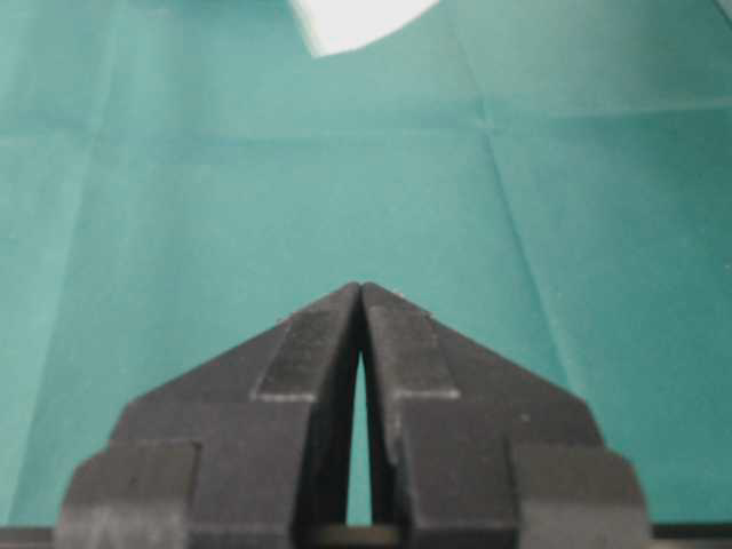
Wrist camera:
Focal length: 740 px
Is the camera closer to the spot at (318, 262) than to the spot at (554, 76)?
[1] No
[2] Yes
2
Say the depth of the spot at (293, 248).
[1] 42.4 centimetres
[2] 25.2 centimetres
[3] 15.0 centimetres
1
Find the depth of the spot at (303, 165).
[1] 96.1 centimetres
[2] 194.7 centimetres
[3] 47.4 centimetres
3
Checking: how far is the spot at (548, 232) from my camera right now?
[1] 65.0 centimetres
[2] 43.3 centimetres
2
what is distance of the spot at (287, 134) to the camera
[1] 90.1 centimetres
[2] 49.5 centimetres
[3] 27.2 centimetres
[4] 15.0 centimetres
2
